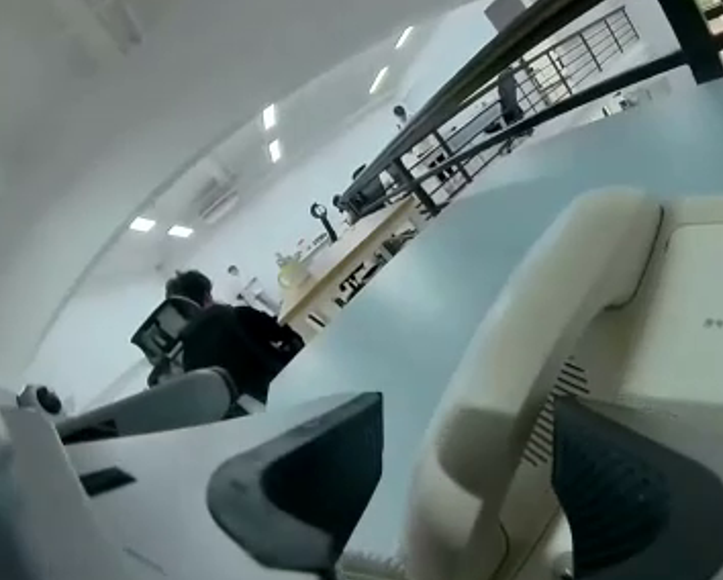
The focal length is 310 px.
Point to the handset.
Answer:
[515, 337]

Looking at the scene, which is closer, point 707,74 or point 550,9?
point 707,74

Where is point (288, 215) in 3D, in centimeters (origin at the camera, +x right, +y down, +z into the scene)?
(-154.7, -150.5, 658.8)

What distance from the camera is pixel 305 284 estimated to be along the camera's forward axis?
163.3 cm

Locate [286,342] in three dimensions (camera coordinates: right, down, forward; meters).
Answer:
(-0.411, 0.284, 1.785)

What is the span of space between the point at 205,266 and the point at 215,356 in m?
6.013

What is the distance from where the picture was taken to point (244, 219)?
21.660 feet

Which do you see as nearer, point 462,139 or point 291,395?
point 291,395

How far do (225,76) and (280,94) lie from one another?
1.908 ft

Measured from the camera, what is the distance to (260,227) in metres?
6.680

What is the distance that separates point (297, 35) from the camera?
2.777 m

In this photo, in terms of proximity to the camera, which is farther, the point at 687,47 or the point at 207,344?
the point at 207,344

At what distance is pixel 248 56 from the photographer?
8.893 feet

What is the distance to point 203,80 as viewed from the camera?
8.699ft

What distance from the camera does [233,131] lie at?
2913 millimetres

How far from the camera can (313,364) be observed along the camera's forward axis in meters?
0.589

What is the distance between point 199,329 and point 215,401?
140.9cm

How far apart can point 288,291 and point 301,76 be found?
2.484 metres
